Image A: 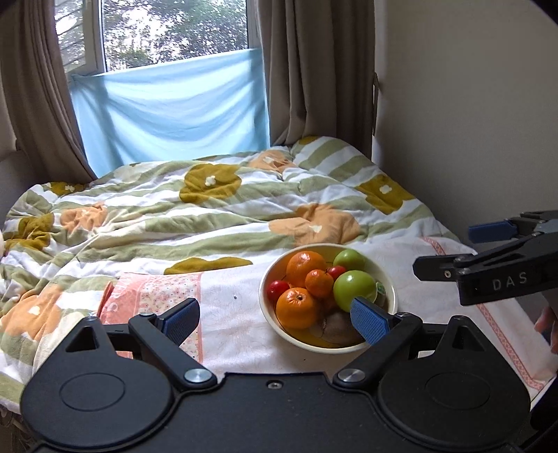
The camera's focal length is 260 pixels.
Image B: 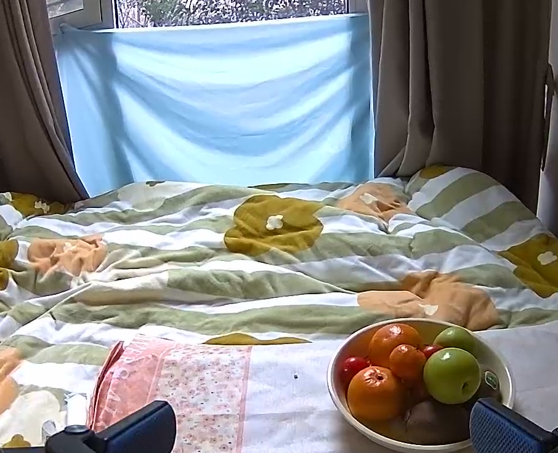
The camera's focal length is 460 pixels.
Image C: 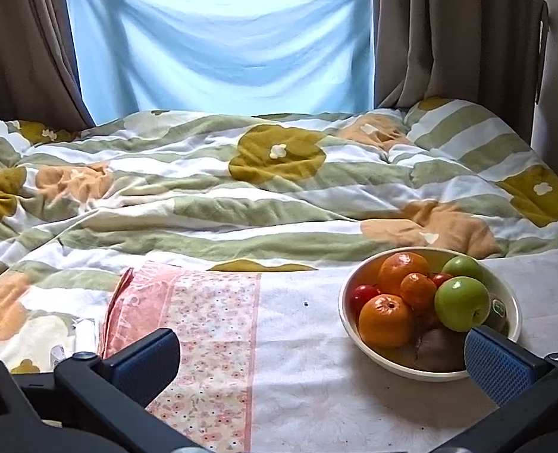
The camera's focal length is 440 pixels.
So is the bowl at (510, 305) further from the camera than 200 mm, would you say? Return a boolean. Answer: True
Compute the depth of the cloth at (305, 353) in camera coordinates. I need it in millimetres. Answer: Approx. 447 mm.
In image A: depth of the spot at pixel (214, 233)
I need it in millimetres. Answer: Approx. 796 mm.
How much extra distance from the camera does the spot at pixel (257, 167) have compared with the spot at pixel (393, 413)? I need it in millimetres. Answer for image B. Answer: Approx. 1313 mm.
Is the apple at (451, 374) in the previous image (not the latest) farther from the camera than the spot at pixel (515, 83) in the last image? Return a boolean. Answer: False
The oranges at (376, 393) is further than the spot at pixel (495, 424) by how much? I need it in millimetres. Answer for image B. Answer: Approx. 304 mm.
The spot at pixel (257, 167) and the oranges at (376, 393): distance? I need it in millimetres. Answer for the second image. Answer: Approx. 1375 mm.
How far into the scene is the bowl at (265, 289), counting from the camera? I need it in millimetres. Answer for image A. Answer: Approx. 367 mm.
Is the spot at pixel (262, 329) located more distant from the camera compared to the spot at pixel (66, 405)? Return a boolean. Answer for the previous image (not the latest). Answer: True
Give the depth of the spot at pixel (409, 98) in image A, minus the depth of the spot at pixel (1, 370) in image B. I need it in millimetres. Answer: 197 mm.
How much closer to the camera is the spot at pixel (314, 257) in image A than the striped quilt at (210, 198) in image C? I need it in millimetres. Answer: 652 mm.
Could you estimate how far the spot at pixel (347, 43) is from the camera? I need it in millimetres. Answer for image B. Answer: Approx. 1542 mm.
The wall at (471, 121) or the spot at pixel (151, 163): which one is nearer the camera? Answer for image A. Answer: The wall at (471, 121).
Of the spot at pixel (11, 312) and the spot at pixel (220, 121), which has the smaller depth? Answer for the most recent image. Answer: The spot at pixel (11, 312).
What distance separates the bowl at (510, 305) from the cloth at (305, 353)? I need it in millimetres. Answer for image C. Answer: Approx. 232 mm.
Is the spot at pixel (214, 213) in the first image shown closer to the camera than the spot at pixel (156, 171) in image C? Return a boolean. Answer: True
